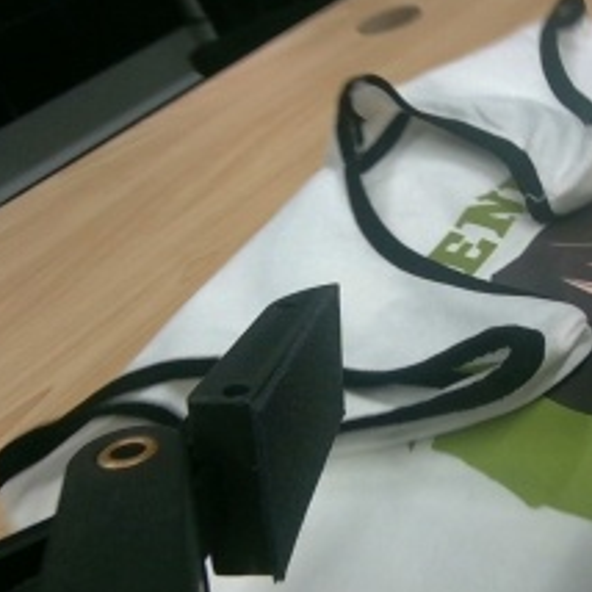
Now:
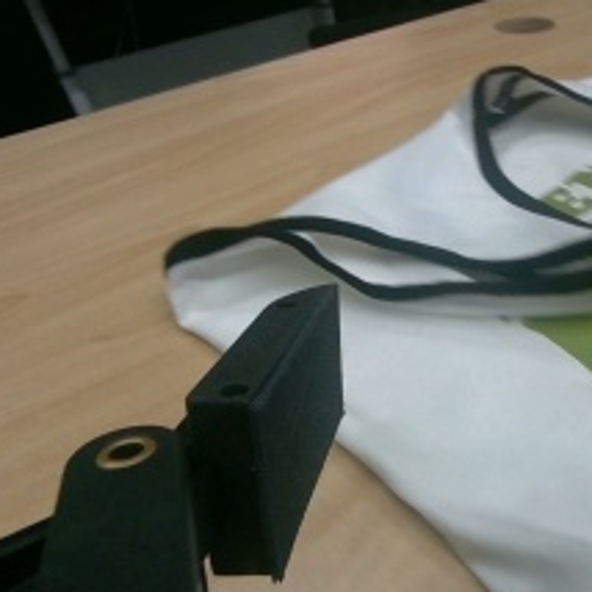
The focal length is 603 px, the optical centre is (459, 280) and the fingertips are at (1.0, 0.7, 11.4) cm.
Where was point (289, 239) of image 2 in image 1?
[132, 409]
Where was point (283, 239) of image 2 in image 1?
[126, 412]
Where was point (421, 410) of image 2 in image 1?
out of view
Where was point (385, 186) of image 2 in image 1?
[253, 284]
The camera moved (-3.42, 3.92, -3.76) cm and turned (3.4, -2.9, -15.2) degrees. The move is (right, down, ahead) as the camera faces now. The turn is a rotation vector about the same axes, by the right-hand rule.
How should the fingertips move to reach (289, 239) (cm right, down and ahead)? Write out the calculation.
In image 1: (132, 409)
Lens distortion: small
Without the rotation = (132, 409) rotated by (-3.4, 2.9, 15.2) degrees = (141, 357)
Parallax in x = 141 − 289 = -148 px
Pixels from centre = 141 − 459 = -318 px
Depth = (focal length × move right − pixels from centre × move ahead) ÷ parallax = (603 × (-3.42) − (-318) × (-3.76)) ÷ (-148) = (-2062.26 − 1195.68) ÷ (-148) = -3257.94 ÷ (-148) = 22.0 cm
Right of the camera = (x − centre x) × depth ÷ focal length = (289 − 459) × 22.0 ÷ 603 = -6.2 cm
Down from the camera = (y − centre y) × depth ÷ focal length = (239 − 280) × 22.0 ÷ 603 = -1.5 cm
Offset = (right, down, depth) − fingertips = (-6.2, -1.5, 22.0) − (1.0, 0.7, 11.4) = (-7.2, -2.2, 10.6) cm
Is that point where the fingertips would close? no
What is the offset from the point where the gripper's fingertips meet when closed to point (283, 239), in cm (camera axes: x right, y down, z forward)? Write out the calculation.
In image 1: (126, 412)
Lens distortion: small
Without the rotation = (126, 412) rotated by (-3.4, 2.9, 15.2) degrees = (134, 358)
Parallax in x = 134 − 283 = -149 px
Pixels from centre = 134 − 459 = -325 px
Depth = (focal length × move right − pixels from centre × move ahead) ÷ parallax = (603 × (-3.42) − (-325) × (-3.76)) ÷ (-149) = (-2062.26 − 1222) ÷ (-149) = -3284.26 ÷ (-149) = 22.0 cm
Right of the camera = (x − centre x) × depth ÷ focal length = (283 − 459) × 22.0 ÷ 603 = -6.4 cm
Down from the camera = (y − centre y) × depth ÷ focal length = (239 − 280) × 22.0 ÷ 603 = -1.5 cm
Offset = (right, down, depth) − fingertips = (-6.4, -1.5, 22.0) − (1.0, 0.7, 11.4) = (-7.4, -2.2, 10.6) cm
Is that point where the fingertips would close? no
